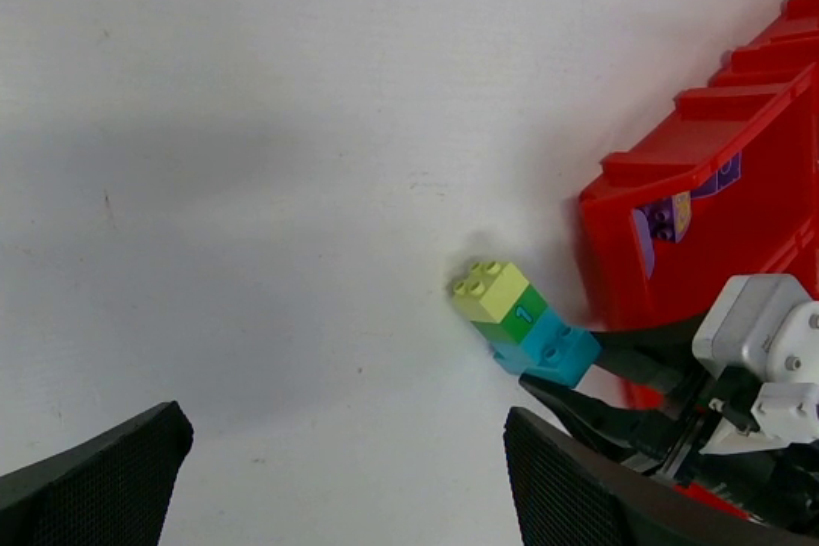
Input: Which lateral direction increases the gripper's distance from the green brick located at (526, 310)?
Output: left
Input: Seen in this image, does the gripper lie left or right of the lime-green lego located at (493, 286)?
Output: left
